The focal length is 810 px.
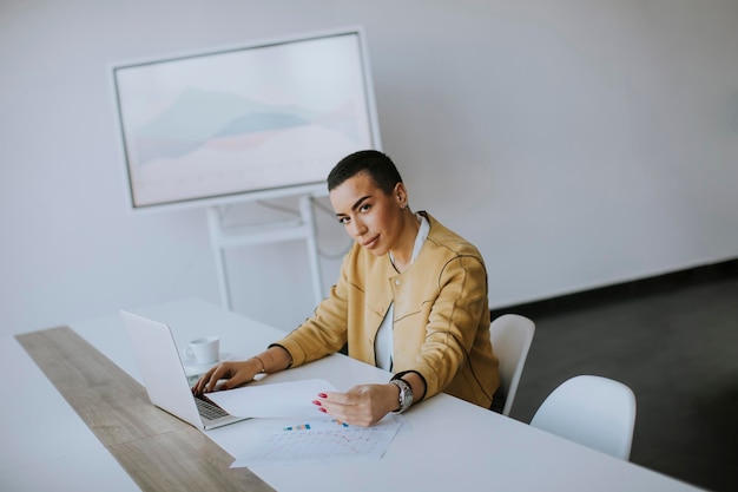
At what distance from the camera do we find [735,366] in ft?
12.0

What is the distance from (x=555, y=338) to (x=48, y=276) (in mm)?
2826

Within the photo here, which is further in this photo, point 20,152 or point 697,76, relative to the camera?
point 697,76

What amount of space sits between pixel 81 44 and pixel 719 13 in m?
4.16

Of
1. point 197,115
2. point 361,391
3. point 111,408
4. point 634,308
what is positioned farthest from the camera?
point 634,308

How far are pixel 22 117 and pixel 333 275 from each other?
1.94 m

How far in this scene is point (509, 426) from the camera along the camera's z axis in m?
1.47

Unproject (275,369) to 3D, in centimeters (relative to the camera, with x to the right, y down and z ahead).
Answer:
(-24, 31, 203)

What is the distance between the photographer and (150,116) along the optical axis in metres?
3.97

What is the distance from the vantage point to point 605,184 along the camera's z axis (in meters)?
5.27

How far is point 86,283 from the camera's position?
452cm

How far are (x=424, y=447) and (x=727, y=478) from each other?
63.6 inches

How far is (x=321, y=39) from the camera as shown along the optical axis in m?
3.95

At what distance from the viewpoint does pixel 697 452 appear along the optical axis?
2.82 metres

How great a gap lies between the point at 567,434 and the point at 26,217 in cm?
358

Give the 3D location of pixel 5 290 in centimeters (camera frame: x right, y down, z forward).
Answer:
(-197, 24, 437)

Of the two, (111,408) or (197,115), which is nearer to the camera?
(111,408)

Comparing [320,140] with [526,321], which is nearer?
[526,321]

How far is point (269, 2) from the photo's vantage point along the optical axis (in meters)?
4.58

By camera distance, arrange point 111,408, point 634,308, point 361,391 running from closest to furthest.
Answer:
point 361,391 → point 111,408 → point 634,308

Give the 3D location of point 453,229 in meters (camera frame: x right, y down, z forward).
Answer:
(0.52, -0.10, 4.98)

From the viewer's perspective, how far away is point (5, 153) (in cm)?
431

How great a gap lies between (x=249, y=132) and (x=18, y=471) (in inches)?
103
